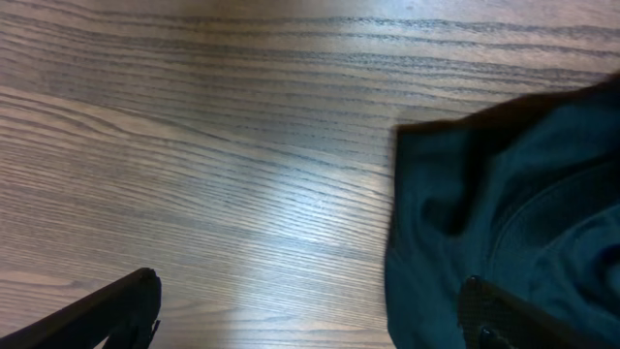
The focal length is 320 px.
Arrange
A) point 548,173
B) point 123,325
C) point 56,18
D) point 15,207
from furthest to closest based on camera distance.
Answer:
point 15,207
point 548,173
point 56,18
point 123,325

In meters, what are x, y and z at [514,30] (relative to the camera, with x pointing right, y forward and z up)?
(0.102, 0.156, 0.073)

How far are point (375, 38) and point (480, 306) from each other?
0.130 metres

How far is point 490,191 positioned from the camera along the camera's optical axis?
0.634ft

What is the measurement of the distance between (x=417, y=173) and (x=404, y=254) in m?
0.070

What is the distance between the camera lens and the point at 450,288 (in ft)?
0.787

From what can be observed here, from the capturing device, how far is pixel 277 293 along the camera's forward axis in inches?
10.32

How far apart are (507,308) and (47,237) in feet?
0.960

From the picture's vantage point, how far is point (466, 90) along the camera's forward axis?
172 millimetres

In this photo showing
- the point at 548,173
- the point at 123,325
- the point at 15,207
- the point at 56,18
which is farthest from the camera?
the point at 15,207

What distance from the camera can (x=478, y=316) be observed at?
0.084 m

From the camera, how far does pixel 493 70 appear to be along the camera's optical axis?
0.166m

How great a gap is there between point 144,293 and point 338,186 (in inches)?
5.43

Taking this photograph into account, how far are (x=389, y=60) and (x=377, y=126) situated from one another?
3.7cm

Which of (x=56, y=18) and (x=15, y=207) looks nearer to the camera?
(x=56, y=18)

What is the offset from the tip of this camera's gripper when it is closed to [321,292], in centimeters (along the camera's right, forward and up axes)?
(0.9, 16.5, -6.3)

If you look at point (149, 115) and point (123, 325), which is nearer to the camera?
point (123, 325)

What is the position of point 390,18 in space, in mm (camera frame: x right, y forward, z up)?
(40, 155, 77)

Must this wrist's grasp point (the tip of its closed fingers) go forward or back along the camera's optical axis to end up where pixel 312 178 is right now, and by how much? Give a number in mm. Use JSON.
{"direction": "forward", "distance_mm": 108}

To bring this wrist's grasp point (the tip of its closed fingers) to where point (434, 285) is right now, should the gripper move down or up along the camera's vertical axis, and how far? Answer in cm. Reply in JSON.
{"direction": "down", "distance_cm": 5.2}

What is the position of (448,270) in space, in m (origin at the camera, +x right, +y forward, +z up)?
(0.101, 0.230, -0.070)

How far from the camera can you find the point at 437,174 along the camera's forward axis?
0.641 ft

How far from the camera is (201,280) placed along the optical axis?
0.256 m

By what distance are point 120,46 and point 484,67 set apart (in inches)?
7.57

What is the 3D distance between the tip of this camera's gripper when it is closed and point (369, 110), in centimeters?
11.5

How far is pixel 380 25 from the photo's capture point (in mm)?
157

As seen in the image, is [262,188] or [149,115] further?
[262,188]
